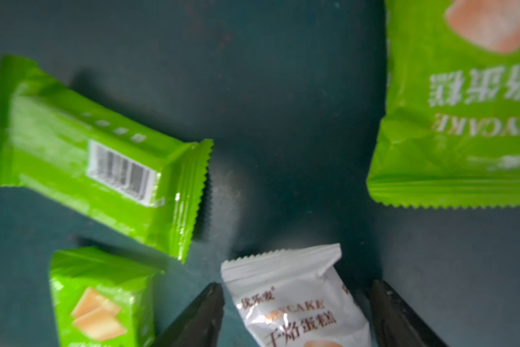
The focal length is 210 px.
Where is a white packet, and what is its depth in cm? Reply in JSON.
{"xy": [305, 321], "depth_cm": 7.2}
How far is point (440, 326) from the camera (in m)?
0.097
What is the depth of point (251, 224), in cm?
9.5
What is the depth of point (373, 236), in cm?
8.9
